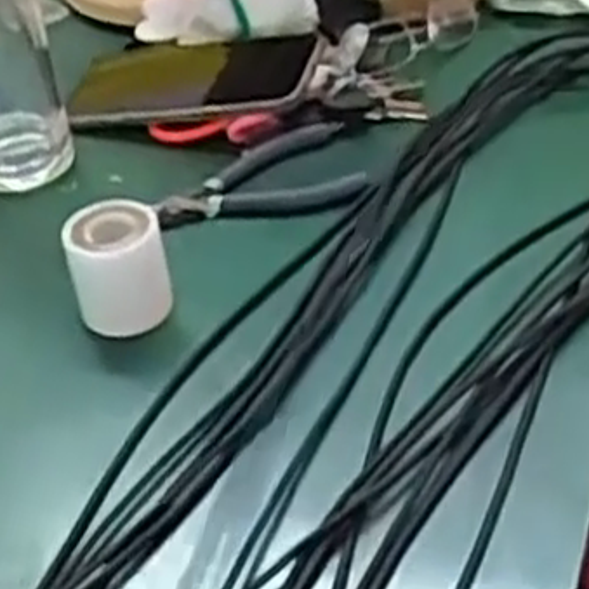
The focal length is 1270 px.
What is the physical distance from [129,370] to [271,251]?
0.105 meters

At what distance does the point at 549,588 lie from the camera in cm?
58.1

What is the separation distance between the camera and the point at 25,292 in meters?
0.717

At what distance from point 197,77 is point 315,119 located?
0.146 m

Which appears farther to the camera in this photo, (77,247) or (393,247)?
(393,247)

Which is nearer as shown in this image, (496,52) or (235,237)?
(235,237)

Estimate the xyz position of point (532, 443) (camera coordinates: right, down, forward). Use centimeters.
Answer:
(11.0, 6.9, 58.4)

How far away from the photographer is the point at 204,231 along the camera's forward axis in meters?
0.681

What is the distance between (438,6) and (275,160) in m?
0.187

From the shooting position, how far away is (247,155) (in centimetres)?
73.8

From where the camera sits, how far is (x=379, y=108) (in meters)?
0.762

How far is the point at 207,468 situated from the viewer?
0.547 meters

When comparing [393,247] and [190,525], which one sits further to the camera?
[393,247]

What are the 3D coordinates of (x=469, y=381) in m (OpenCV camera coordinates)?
(0.081, 0.040, 0.580)

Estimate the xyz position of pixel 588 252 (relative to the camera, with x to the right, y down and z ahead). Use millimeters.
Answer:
(148, -21, 635)

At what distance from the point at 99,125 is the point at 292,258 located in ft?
0.548

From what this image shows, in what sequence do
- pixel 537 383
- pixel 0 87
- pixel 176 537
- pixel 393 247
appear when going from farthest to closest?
pixel 0 87 → pixel 393 247 → pixel 537 383 → pixel 176 537

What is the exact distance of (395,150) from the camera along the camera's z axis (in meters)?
0.739

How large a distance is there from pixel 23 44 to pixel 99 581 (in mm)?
355

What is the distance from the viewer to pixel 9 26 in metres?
0.738

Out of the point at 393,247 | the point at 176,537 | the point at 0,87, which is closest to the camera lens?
the point at 176,537

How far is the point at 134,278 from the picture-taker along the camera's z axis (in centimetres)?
61.3

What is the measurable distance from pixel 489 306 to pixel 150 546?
0.210m
